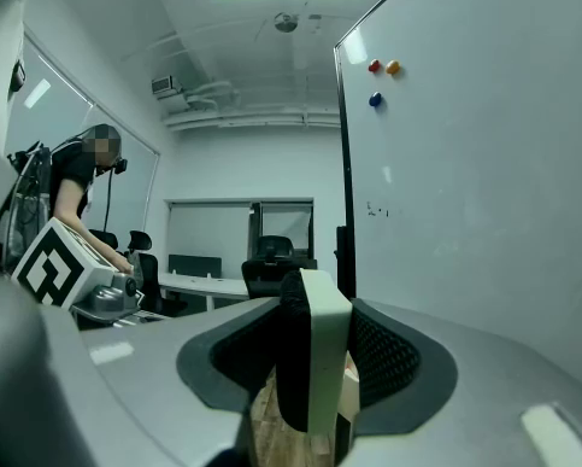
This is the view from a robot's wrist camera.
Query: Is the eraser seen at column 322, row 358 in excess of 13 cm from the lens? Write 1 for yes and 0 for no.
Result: 0
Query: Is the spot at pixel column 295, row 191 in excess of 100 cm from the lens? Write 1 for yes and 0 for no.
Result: 1
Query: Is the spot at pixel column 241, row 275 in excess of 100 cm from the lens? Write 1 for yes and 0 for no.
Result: 1
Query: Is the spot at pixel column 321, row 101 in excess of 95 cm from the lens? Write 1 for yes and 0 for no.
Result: 1
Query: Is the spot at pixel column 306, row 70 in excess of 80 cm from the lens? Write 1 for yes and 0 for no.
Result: 1
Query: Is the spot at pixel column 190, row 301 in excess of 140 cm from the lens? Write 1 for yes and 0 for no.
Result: 1
